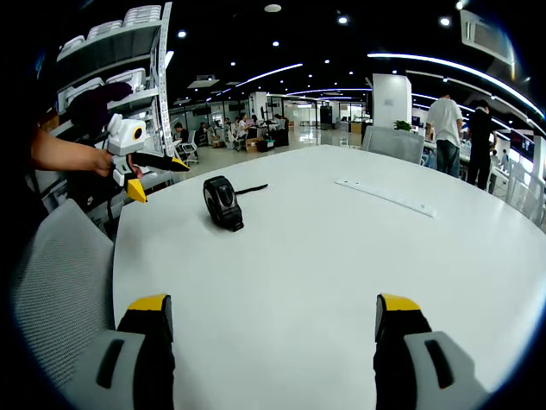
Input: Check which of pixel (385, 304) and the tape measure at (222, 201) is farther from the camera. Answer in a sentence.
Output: Between pixel (385, 304) and the tape measure at (222, 201), the one lying at greater depth is the tape measure at (222, 201).
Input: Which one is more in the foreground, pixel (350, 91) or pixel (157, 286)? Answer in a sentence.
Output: Of pixel (350, 91) and pixel (157, 286), the camera is closer to pixel (157, 286).
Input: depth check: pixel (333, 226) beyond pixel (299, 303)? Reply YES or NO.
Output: YES
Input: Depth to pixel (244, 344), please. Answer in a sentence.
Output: From the viewpoint of this photo, pixel (244, 344) is 5.5 inches away.
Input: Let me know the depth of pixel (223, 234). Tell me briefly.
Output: The camera is separated from pixel (223, 234) by 12.4 inches.
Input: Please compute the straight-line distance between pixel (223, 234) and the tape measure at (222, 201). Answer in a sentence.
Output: A string stretched from pixel (223, 234) to the tape measure at (222, 201) would measure 2.3 inches.
